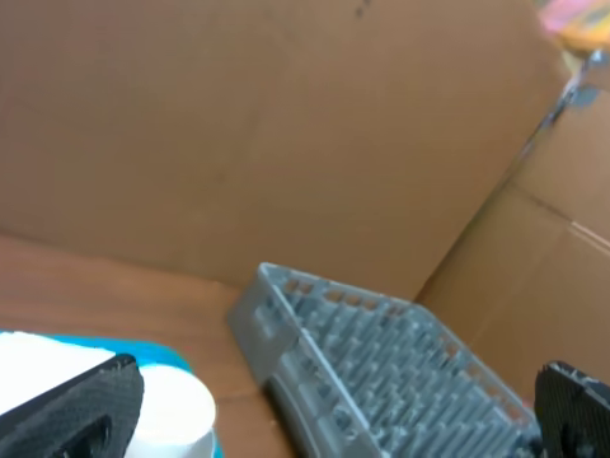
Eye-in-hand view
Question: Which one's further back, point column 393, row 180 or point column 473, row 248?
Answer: Point column 473, row 248

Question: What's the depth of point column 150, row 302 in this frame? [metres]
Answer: Around 0.595 meters

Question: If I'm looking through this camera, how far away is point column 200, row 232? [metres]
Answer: Around 0.699 meters

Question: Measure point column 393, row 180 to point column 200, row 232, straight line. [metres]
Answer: Around 0.398 meters

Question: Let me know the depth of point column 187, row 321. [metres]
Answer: Around 0.602 meters

